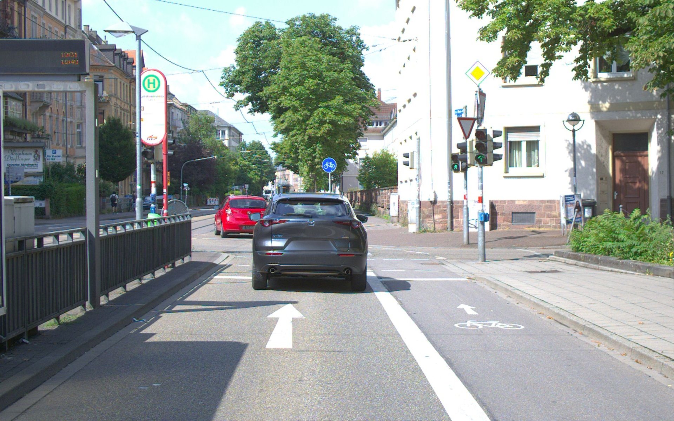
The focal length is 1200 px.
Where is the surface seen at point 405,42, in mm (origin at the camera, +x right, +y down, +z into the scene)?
(2466, -5619, 41569)

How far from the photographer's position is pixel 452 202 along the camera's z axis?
4073cm

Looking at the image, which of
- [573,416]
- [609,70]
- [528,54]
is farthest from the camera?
[609,70]

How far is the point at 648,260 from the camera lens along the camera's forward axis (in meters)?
21.3

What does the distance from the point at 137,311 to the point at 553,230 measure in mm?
26703

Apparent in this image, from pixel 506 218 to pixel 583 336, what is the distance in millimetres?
27073

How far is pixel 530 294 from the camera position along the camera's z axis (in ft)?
57.7

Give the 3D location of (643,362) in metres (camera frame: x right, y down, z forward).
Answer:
(2.80, 1.40, 10.89)

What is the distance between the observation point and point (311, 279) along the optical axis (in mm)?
18953

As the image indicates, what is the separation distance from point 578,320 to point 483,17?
74.6 ft

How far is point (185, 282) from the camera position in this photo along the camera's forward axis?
61.9 ft

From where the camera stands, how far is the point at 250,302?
16862 mm

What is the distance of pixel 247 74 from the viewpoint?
78.6 metres

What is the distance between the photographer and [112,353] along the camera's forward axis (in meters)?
11.1

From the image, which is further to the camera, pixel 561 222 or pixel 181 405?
pixel 561 222

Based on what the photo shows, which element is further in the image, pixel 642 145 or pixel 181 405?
pixel 642 145

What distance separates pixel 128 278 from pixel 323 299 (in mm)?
2915

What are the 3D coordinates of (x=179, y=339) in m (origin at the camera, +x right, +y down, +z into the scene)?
(-1.60, 1.36, 12.40)

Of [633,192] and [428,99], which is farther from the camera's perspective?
[428,99]

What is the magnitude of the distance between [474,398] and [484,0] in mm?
25769

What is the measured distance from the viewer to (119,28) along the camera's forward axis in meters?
18.9

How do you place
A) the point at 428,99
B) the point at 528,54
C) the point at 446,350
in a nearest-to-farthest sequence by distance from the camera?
the point at 446,350
the point at 528,54
the point at 428,99

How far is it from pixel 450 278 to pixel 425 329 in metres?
9.15
